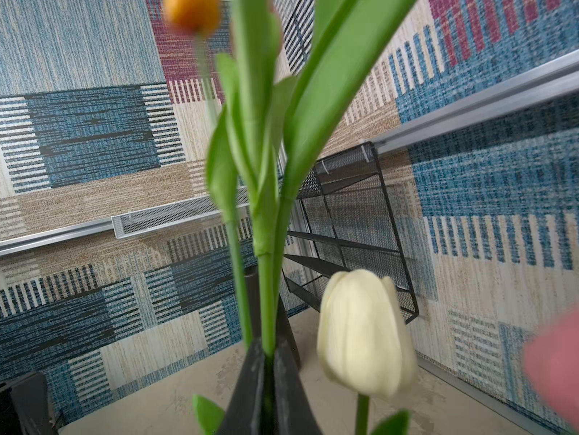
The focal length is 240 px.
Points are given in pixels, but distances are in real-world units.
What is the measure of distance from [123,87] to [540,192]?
0.846 m

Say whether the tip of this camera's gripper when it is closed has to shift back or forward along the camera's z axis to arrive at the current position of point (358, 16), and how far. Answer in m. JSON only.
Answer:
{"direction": "back", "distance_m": 0.025}

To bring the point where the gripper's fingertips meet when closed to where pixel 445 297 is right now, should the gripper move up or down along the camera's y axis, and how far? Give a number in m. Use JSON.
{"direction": "down", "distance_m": 0.077}

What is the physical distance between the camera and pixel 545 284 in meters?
0.320

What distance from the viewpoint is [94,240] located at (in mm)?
591

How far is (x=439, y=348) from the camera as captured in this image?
46.8 cm

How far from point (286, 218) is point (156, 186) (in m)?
0.681

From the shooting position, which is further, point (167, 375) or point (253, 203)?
point (167, 375)

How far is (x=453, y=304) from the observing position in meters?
0.429

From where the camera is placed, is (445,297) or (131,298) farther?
(131,298)

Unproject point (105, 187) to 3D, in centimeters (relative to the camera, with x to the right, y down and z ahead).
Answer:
(-48.4, -7.4, 60.0)

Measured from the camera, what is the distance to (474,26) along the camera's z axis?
30.2 cm

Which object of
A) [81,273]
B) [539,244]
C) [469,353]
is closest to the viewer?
[539,244]

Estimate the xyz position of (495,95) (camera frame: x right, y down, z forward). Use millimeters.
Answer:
(206, -115, 263)

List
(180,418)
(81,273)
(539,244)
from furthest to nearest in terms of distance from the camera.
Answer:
(81,273) → (180,418) → (539,244)

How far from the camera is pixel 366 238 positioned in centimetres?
56.8

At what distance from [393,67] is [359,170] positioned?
16.0 centimetres

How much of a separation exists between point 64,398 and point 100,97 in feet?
2.348

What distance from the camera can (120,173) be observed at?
2.017 ft

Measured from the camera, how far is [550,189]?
29.4 cm

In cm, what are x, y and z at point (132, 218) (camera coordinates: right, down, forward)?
(-38.6, 0.1, 57.0)

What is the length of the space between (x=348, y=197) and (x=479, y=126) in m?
0.280

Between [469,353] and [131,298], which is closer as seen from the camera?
[469,353]

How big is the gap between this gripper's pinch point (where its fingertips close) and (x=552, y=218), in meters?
0.368

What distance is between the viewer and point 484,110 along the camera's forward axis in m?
0.281

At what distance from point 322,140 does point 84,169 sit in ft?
2.421

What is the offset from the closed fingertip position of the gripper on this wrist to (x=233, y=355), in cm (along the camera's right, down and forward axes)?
(-13.7, 27.9, 52.4)
